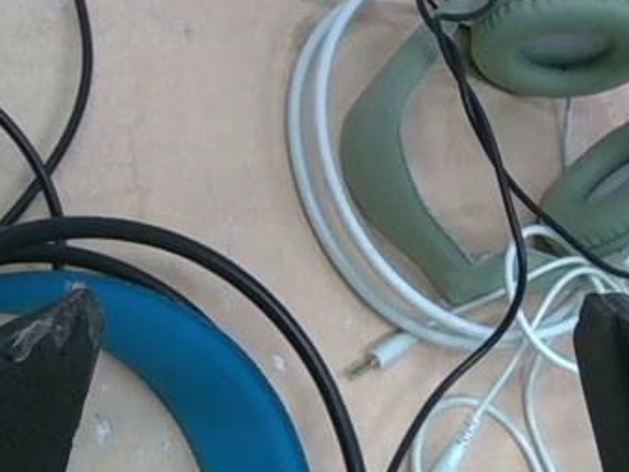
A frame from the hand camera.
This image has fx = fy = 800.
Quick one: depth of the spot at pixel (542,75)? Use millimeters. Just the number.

427

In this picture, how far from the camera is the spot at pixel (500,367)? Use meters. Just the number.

0.379

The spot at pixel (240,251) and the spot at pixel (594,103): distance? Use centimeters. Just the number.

29.6

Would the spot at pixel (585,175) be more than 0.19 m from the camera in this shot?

yes

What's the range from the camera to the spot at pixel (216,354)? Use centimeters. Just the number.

24.7

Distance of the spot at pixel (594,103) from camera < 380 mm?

no

